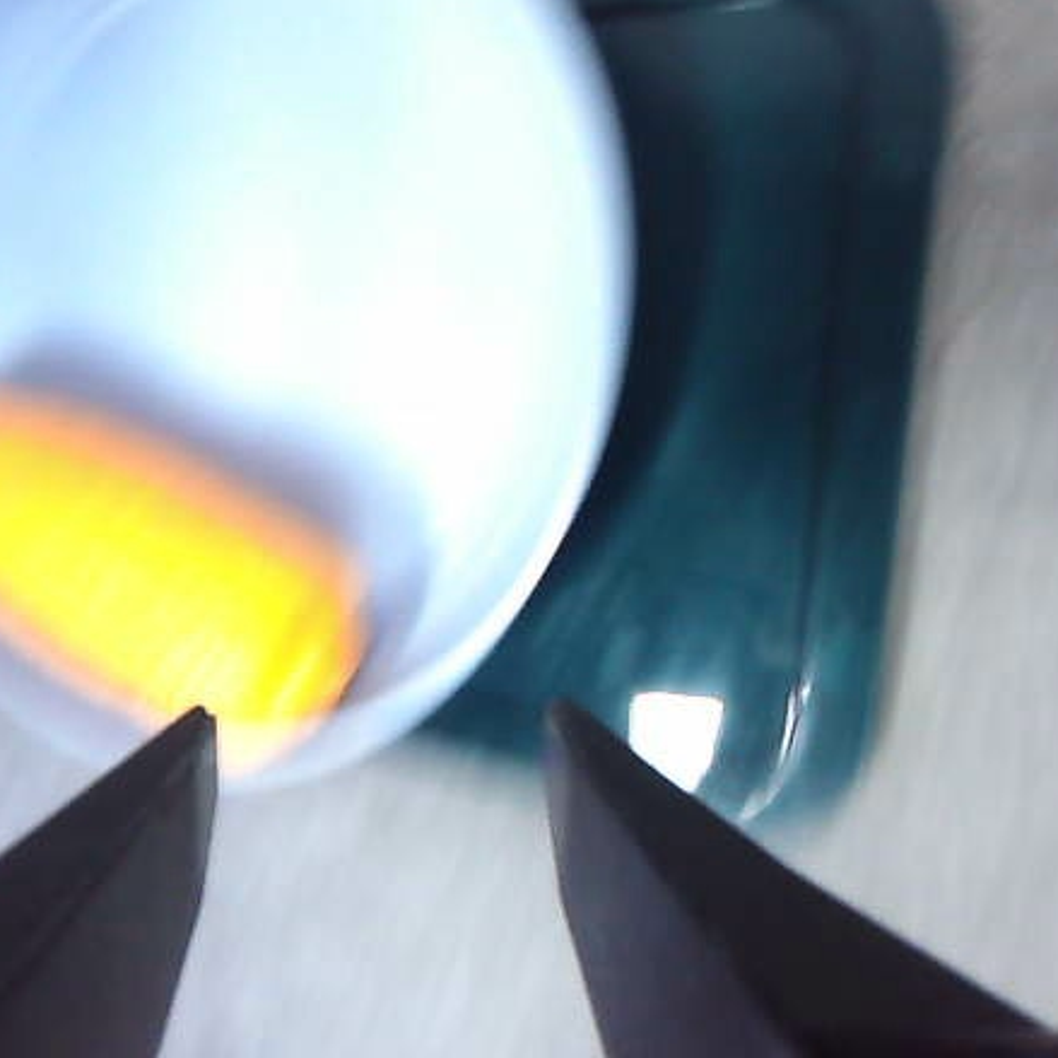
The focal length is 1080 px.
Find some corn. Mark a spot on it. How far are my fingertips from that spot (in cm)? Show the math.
Where the fingertips would meet: pixel (387, 737), depth ≈ 12.3 cm
Corn: pixel (119, 562), depth ≈ 22.0 cm
Forward = object depth − fingertip depth = 22.0 − 12.3 = 9.7 cm
Right of the fingertips ≈ -5.3 cm
Down from the fingertips ≈ -1.2 cm
Straight-line distance = √(forward² + right² + down²) = √(9.7² + (-5.3)² + (-1.2)²) = 11.1 cm
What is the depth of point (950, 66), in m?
0.176
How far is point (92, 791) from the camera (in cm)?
9.9
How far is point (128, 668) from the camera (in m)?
0.219
